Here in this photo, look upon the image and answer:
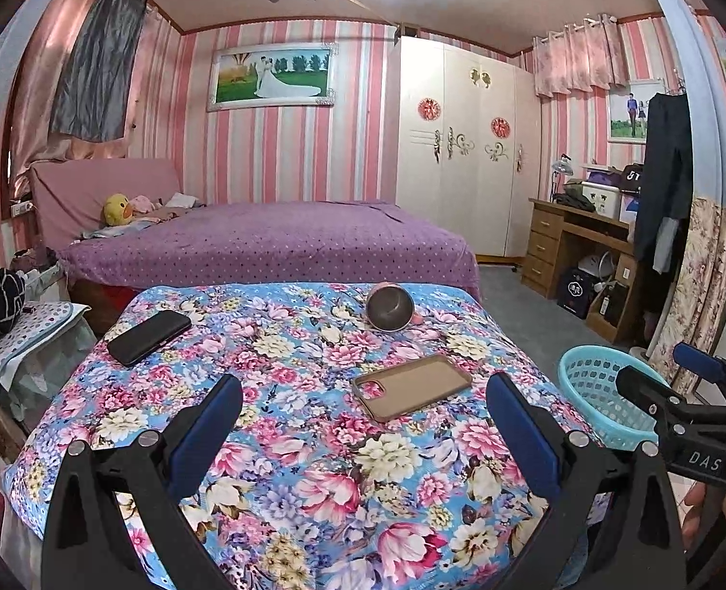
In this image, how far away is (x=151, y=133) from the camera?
199.9 cm

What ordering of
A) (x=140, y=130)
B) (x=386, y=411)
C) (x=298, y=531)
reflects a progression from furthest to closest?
(x=140, y=130)
(x=386, y=411)
(x=298, y=531)

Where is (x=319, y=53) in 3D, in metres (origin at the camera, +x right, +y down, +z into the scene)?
(-0.439, -2.464, 2.287)

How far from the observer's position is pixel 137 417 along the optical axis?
24.8 cm

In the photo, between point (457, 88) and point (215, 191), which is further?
point (215, 191)

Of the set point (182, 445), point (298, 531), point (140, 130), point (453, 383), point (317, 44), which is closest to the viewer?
point (182, 445)

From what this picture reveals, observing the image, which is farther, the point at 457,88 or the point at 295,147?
the point at 295,147

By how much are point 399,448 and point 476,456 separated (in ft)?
0.261

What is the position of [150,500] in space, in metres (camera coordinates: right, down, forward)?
(-0.047, 0.045, 0.041)

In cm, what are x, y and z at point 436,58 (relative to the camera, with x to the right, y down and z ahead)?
(65.6, -211.3, 198.7)

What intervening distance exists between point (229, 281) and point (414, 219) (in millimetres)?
1109

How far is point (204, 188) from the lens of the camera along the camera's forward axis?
2653mm

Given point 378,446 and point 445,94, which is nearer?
point 378,446

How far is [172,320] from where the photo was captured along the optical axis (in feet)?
1.419

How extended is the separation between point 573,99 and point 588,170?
0.867 metres

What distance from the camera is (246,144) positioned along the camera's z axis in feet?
8.429

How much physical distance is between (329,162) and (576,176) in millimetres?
2389

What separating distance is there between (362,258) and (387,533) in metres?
1.026

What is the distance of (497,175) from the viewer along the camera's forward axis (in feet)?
8.120

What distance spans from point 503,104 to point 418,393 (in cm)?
299.8

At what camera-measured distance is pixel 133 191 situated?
5.660ft

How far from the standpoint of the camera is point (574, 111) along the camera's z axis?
1.859 m

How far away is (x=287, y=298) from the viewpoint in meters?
0.552
